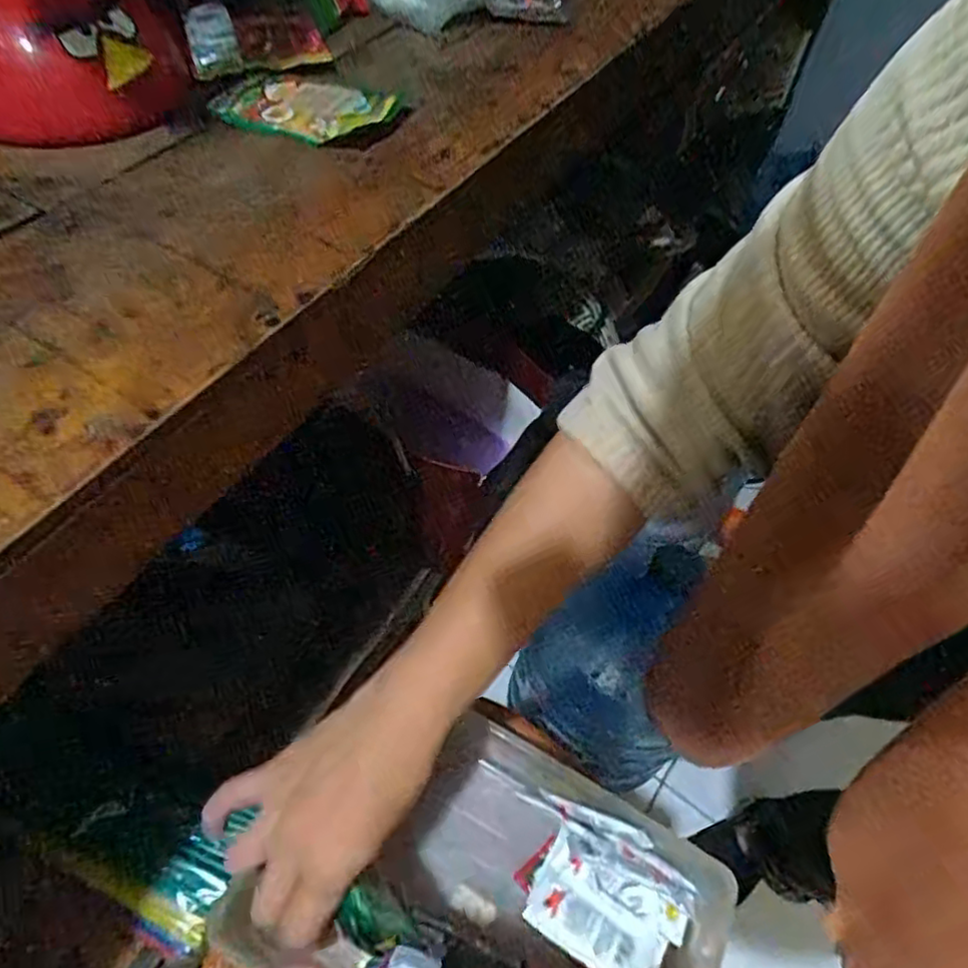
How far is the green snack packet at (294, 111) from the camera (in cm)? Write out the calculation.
Opposite edges: (225, 91), (387, 124)
Physical size ≈ 9.8 cm
Size in the image = √((387 - 225)² + (124 - 91)²) = 165 px
Focal length ≈ 670 px
Depth = focal length × physical size / size in the image = 670 × 9.8 / 165 = 39.8 cm
